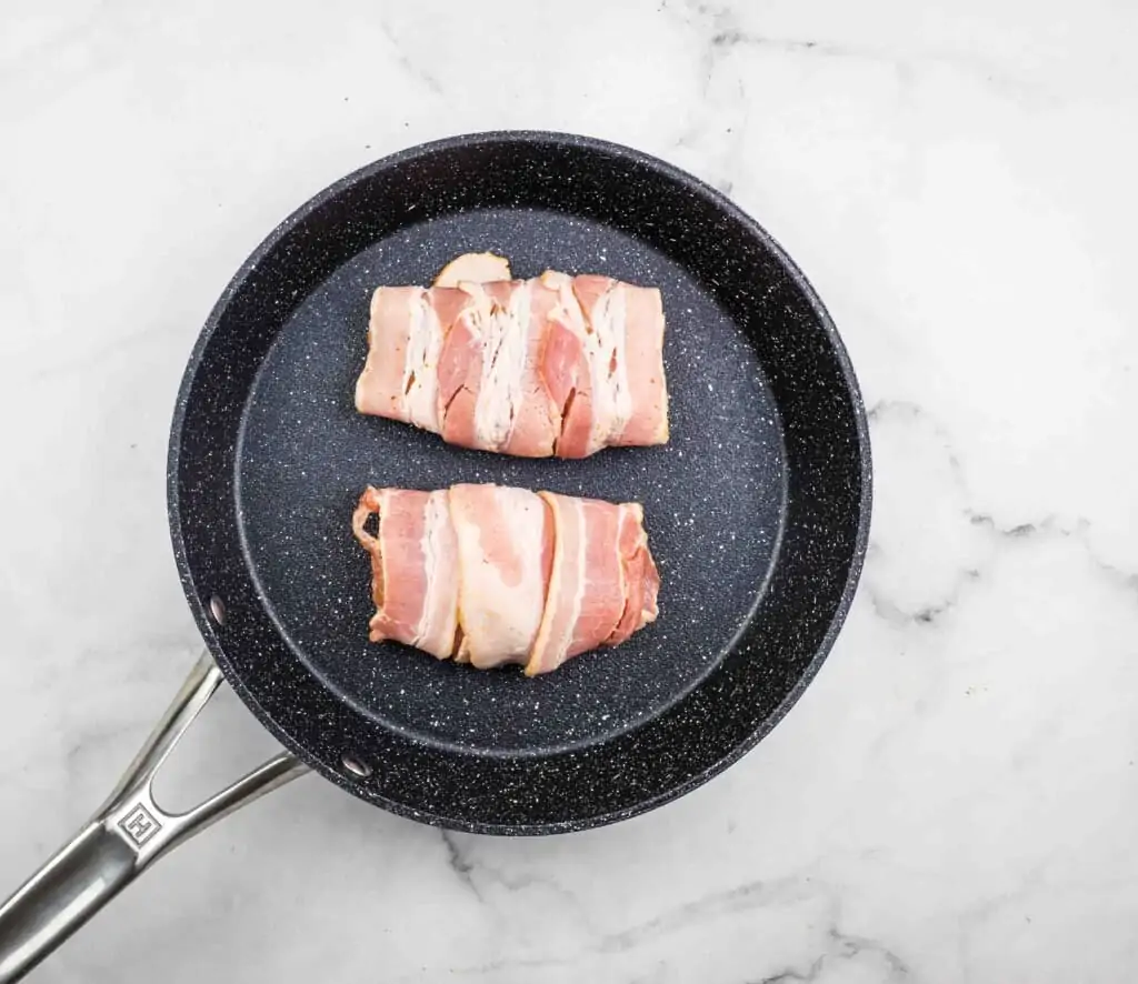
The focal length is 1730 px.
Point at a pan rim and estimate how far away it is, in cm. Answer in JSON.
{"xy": [701, 192], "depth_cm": 71.0}
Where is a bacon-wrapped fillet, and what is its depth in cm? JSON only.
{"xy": [507, 573], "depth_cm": 70.7}
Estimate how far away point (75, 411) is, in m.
0.742
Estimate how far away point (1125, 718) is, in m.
0.755
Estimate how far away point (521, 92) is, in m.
0.748
